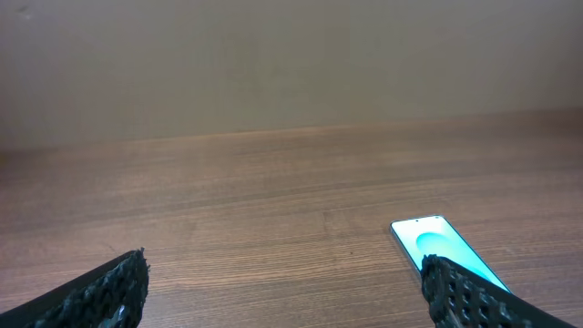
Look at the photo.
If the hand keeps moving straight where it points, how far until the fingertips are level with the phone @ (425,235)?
About 7.5 in, forward only.
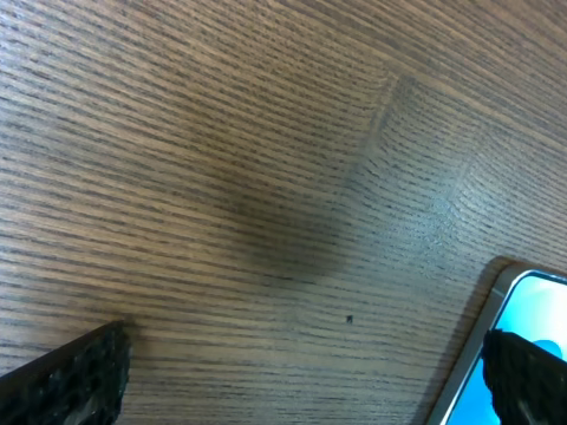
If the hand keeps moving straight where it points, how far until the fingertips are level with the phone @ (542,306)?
About 1.8 in, forward only.
